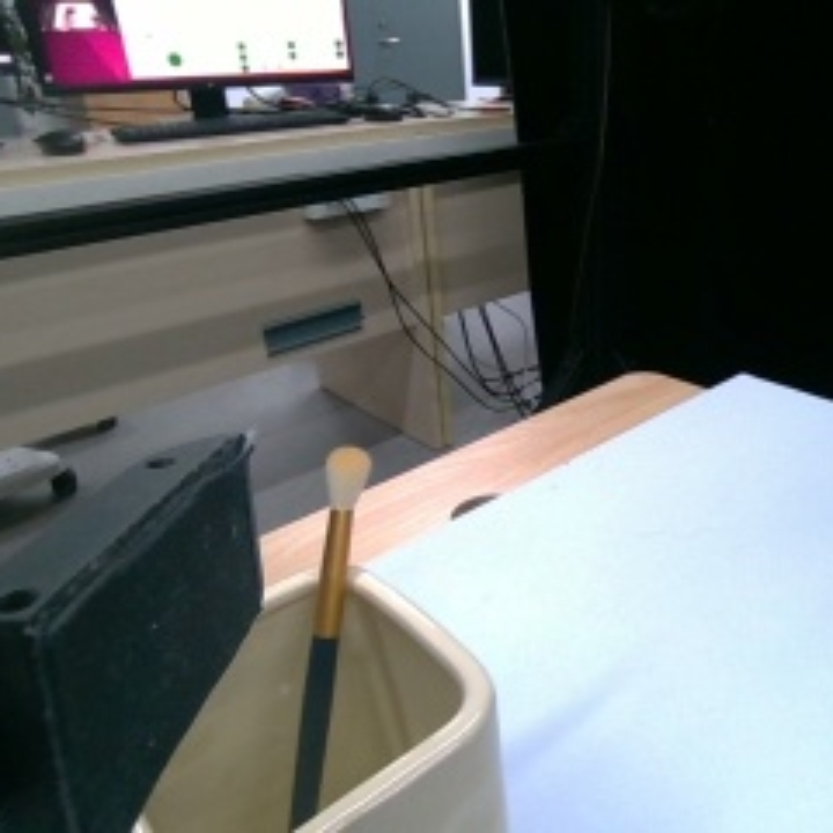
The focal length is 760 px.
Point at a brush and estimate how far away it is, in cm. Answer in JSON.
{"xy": [352, 459], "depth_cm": 20.6}
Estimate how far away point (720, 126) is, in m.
1.314
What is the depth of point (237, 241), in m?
1.317
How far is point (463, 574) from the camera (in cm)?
38.6
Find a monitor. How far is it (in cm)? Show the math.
Position in the image: (206, 46)
Opposite edges: (32, 59), (352, 59)
Size in the image = 352 - 32 = 320 px
Physical size ≈ 59.6 cm
Depth = focal length · physical size / size in the image = 760 · 59.6 / 320 = 141.6 cm
